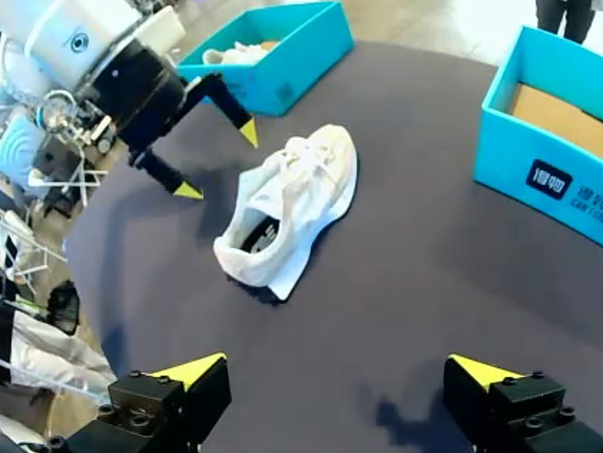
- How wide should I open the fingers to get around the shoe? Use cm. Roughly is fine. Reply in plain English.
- The width across the shoe works out to 14 cm.
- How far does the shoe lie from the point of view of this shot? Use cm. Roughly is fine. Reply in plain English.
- The shoe lies at roughly 36 cm from the camera.
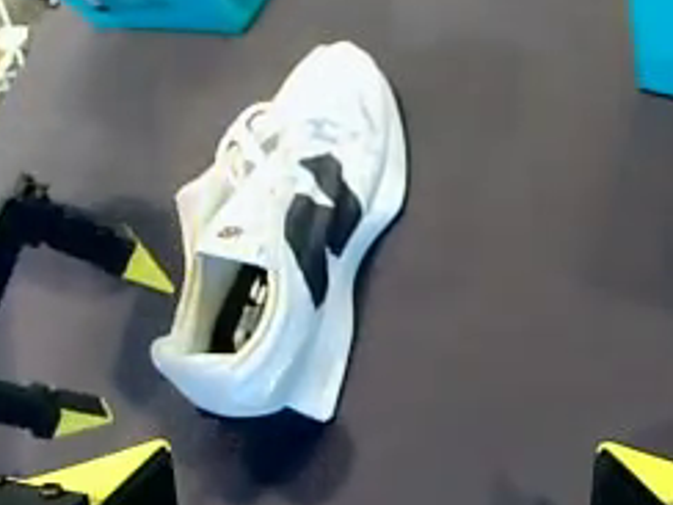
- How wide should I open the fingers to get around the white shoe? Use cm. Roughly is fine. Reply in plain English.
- The width across the white shoe works out to 14 cm.
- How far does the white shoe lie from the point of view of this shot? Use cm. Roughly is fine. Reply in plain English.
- The white shoe lies at roughly 34 cm from the camera.
